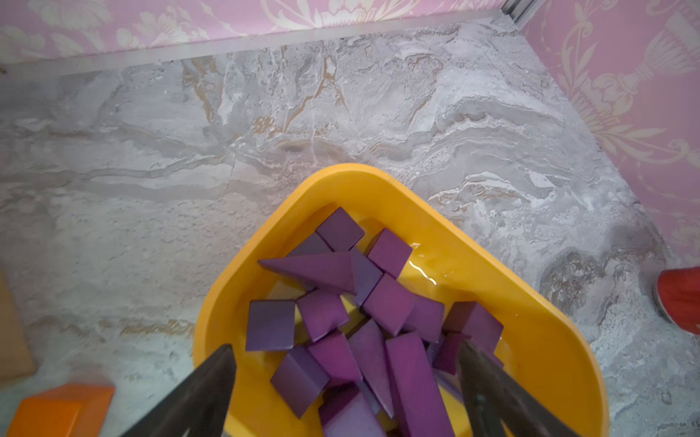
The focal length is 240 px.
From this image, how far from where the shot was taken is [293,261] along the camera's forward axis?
0.489 ft

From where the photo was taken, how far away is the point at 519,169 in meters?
0.298

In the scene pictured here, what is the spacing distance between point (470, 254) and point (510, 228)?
0.420 ft

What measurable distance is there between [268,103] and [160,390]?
0.782ft

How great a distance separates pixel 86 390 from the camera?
0.498ft

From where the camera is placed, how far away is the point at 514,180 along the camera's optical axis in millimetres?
291

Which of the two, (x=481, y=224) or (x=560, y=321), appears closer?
(x=560, y=321)

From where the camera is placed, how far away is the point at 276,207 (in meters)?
0.221

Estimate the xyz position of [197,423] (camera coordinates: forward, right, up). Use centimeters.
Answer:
(7.5, -4.6, -6.0)

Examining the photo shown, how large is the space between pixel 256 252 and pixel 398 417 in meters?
0.142

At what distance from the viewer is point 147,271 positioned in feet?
0.607

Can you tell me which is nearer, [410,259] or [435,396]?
[435,396]

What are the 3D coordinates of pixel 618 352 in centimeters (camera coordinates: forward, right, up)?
(25.0, 27.6, -13.2)

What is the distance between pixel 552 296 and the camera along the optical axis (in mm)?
253

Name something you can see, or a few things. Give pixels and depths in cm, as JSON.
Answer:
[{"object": "storage bin", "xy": [348, 174], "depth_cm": 17.5}]

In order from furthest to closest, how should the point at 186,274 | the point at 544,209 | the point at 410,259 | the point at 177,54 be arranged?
the point at 544,209
the point at 177,54
the point at 410,259
the point at 186,274

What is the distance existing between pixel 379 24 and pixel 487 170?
0.760 feet

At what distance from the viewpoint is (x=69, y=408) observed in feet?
0.440
